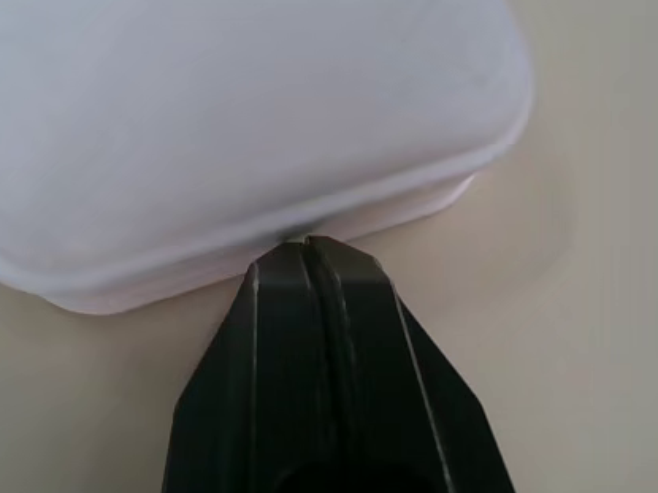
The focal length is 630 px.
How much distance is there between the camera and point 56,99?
83mm

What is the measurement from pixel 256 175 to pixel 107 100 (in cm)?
2.4

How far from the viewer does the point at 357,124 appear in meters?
0.09

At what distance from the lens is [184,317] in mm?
99

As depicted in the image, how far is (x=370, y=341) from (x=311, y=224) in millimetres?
26

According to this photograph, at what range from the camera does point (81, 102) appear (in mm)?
84

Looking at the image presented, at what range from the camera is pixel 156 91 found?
0.281ft

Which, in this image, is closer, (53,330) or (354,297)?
(354,297)

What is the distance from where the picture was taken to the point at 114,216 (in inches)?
3.14

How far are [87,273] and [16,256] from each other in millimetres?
10

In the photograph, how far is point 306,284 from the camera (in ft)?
0.23

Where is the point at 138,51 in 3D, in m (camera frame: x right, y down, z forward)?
(-0.027, -0.028, 0.087)

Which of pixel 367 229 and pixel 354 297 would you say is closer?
pixel 354 297

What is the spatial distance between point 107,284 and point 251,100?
0.03 meters

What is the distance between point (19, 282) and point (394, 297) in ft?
0.16

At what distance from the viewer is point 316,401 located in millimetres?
60

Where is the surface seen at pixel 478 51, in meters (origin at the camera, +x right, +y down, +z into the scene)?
(0.022, -0.029, 0.093)

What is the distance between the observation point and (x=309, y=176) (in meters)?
0.08

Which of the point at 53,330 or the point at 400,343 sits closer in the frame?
the point at 400,343

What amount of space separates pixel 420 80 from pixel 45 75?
53 mm

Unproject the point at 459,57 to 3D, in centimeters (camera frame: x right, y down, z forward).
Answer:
(1.9, -2.7, 9.2)
